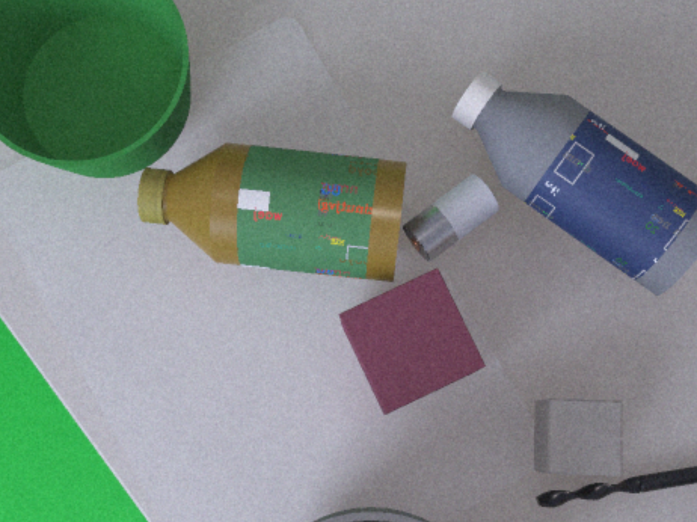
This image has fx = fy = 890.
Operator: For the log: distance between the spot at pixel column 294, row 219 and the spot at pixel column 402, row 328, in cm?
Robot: 7.8
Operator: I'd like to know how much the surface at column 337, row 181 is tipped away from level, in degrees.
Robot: 19
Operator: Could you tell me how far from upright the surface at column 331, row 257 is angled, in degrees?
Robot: 34
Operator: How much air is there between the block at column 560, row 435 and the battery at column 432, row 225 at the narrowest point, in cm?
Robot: 9.9
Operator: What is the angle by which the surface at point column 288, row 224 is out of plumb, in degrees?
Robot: 65
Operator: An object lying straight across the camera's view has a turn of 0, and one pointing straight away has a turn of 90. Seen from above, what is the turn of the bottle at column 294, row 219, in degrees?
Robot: 7
